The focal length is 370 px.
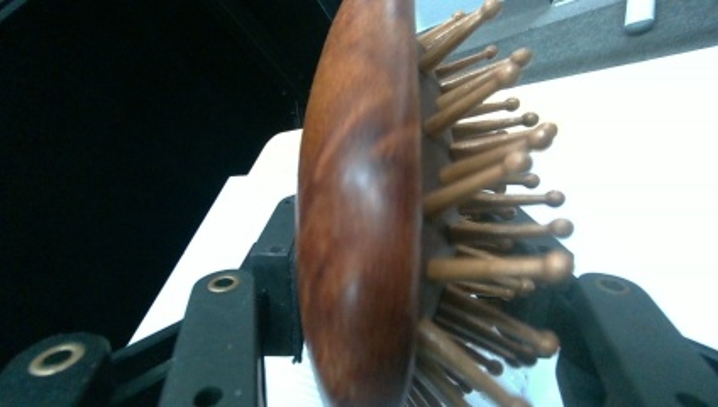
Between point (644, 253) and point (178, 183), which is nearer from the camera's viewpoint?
point (644, 253)

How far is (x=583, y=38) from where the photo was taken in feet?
3.833

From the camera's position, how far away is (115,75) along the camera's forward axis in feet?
3.292

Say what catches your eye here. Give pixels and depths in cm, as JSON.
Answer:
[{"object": "hairbrush", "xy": [364, 221], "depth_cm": 5.6}]

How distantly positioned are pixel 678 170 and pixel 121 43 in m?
1.231

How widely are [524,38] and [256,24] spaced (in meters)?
0.951

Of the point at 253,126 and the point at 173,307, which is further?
the point at 253,126

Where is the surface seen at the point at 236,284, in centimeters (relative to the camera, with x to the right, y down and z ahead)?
(-2.5, 1.6, 7.4)

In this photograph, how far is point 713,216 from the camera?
0.186m

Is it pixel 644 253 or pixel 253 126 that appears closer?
pixel 644 253

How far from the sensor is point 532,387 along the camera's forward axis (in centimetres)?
18.7

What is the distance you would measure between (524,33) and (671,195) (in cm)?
137.0

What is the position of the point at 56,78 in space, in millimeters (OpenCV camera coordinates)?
(-752, -309, 911)

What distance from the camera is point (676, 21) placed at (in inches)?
40.07

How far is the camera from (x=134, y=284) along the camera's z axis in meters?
1.083

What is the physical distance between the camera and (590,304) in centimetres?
6.6

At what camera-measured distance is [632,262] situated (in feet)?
0.637

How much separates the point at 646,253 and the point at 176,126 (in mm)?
1208
